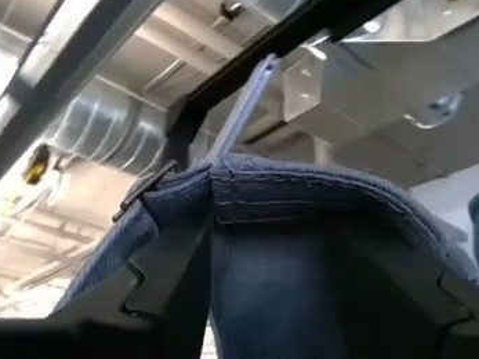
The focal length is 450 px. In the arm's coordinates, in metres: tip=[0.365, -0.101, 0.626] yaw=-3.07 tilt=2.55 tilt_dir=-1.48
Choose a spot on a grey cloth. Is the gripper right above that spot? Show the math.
Grey cloth: pixel (265, 195)
Spot straight below the gripper: (282, 275)
Error right in the image ≈ -0.004 m
Error up in the image ≈ -0.019 m (as if seen from straight overhead; perspective puts the point's pixel above the landing spot)
Image right, in the arm's axes = (cos(yaw), sin(yaw)) = (cos(-3.07), sin(-3.07)) = (-0.997, -0.072)
Image up, in the arm's axes = (-sin(yaw), cos(yaw)) = (0.072, -0.997)
Move = error right × image right + error up × image up = -0.004 × (-0.997, -0.072) + (-0.019) × (0.072, -0.997) = (0.003, 0.019) m
Goal = tip + move = (0.365, -0.101) + (0.003, 0.019) = (0.368, -0.082) m
Length of the move = √(0.003² + 0.019²) = 0.019 m
Lined up (within 0.02 m)? 0.019 < 0.02, so yes
